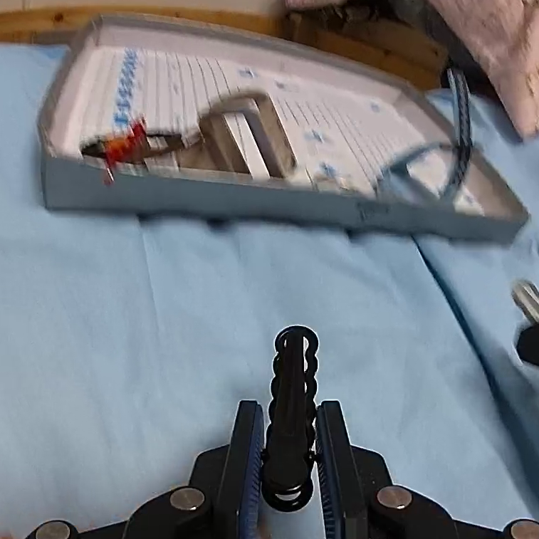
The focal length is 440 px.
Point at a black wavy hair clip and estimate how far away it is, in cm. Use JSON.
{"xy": [292, 378], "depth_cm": 12.3}
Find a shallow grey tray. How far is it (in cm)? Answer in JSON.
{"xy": [267, 199], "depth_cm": 23.0}
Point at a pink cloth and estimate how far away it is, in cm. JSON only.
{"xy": [509, 7], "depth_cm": 43.5}
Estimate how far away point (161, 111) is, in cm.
27.7
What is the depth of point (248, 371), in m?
0.17
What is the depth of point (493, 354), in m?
0.21
